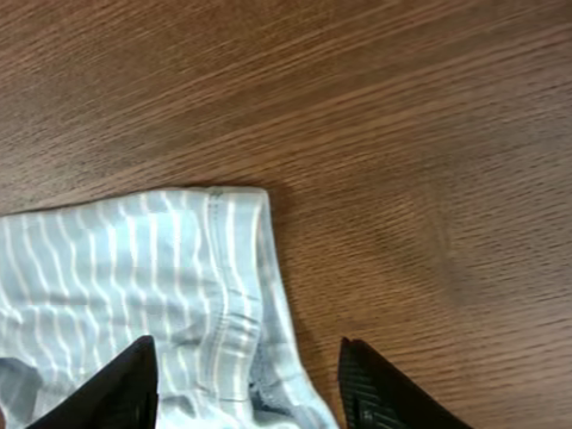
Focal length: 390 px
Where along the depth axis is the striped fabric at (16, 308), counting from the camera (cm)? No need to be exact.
19 centimeters
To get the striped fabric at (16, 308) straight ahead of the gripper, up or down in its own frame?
Down
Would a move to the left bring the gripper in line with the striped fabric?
Yes
